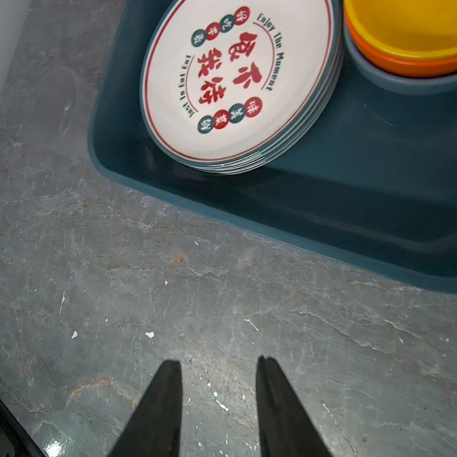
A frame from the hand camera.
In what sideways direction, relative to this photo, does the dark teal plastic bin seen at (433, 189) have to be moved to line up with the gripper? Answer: left
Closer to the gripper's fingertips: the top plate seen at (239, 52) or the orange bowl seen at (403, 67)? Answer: the orange bowl
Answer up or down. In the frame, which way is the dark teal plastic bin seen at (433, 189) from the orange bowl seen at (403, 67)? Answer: down
